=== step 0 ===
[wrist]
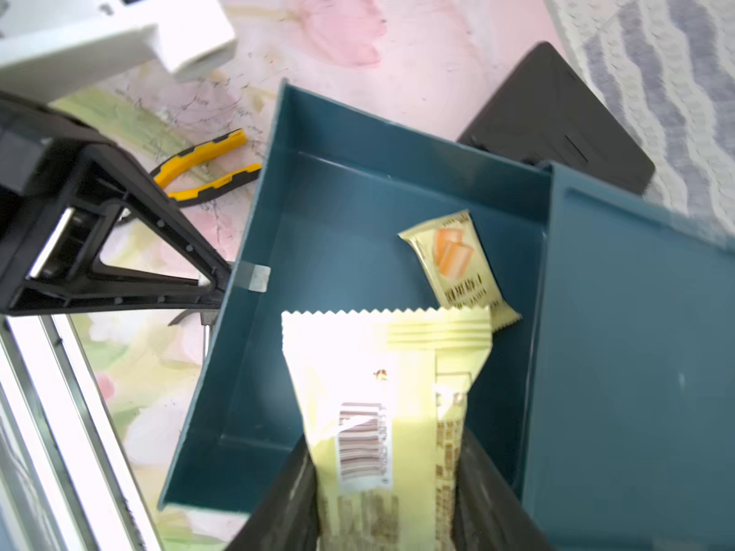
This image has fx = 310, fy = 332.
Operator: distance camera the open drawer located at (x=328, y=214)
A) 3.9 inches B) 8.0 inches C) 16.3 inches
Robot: B
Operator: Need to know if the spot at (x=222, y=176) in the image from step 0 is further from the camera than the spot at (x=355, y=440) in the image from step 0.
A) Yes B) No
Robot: A
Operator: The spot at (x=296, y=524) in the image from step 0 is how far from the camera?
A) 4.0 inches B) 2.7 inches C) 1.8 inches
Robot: B
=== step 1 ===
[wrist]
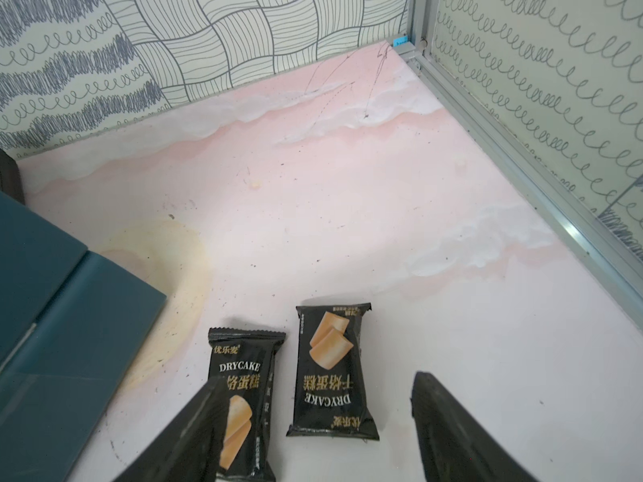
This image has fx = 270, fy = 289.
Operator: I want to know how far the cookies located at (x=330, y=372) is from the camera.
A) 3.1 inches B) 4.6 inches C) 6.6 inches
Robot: C
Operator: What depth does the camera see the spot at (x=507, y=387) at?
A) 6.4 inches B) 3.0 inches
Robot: A
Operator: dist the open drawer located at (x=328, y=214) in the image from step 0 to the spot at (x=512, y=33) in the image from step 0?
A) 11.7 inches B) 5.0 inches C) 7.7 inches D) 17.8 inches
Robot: D
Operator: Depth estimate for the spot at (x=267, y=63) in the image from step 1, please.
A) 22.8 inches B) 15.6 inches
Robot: B
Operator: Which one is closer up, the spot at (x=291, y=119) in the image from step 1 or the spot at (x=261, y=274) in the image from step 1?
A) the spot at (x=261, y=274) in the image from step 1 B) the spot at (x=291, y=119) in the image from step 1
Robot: A
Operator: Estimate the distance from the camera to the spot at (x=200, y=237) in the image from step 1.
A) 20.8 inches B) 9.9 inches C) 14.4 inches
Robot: B
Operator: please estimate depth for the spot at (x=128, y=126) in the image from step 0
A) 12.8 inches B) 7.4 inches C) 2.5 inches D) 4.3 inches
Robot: A
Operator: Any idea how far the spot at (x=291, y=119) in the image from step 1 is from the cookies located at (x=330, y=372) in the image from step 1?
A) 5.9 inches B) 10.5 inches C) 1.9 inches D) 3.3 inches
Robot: B
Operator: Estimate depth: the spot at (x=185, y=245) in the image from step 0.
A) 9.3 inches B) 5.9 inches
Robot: B
